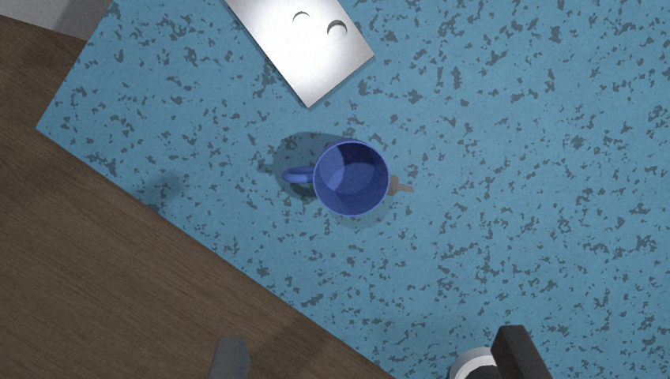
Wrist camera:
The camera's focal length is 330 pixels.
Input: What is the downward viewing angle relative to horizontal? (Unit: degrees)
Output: 77 deg
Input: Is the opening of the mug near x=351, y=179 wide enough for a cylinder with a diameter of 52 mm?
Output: yes
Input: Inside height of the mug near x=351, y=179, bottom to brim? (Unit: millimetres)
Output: 81 mm
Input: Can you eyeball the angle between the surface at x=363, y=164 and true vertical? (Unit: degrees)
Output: 90 deg
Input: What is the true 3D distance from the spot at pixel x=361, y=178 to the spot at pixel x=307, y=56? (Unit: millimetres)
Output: 154 mm
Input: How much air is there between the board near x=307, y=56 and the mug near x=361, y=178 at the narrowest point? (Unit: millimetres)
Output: 47 mm
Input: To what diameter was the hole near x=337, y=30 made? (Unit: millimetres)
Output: 22 mm
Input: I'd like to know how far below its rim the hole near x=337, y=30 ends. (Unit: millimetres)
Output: 14 mm
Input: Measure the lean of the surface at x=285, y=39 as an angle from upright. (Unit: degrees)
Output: 90 deg
